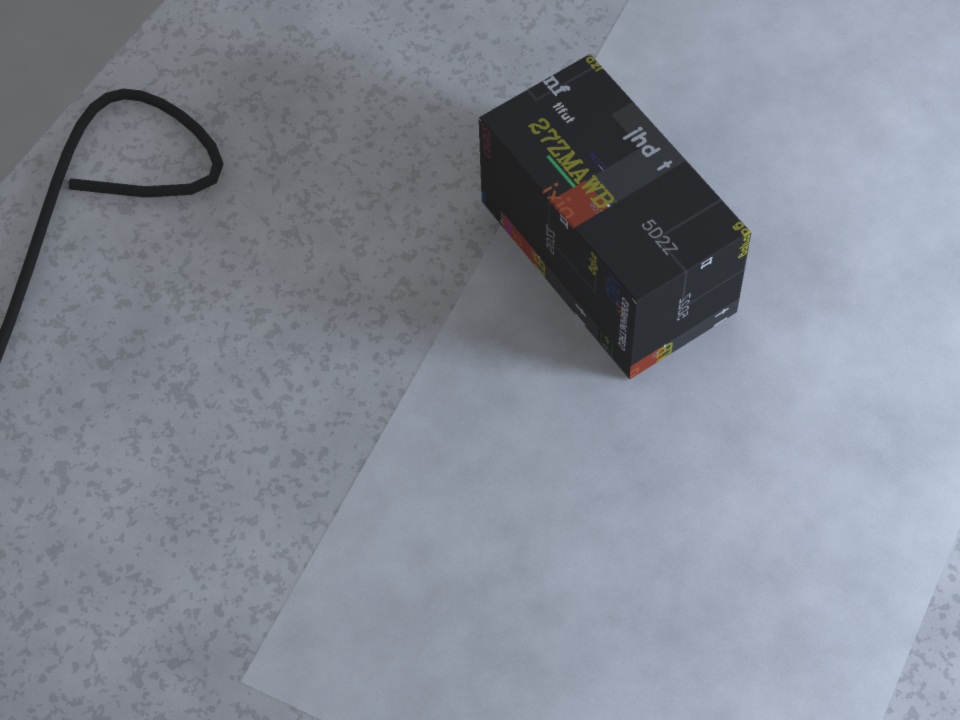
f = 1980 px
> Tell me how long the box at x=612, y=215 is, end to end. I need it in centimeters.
14.7
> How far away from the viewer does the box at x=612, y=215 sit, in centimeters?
92.0
